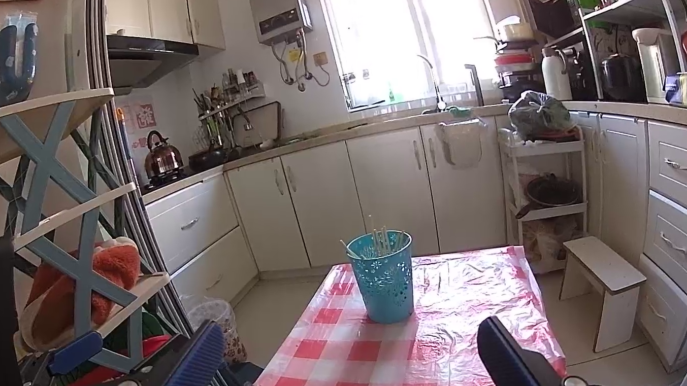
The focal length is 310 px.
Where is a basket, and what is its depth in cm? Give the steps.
Pixel: (383, 279)
Edge pixels: (356, 281), (412, 274)
Apparent size = sqrt((412 - 356)^2 + (281 - 274)^2) = 56 px
Real size ≈ 10.8 cm
Distance from the camera = focal length * real size / apparent size = 310 * 10.8 / 56 = 59.8 cm
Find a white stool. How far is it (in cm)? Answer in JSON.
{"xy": [592, 265], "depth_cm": 83.3}
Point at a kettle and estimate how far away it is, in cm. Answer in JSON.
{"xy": [163, 160], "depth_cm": 151.6}
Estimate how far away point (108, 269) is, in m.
0.361
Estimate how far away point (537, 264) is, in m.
1.237
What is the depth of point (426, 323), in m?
0.590
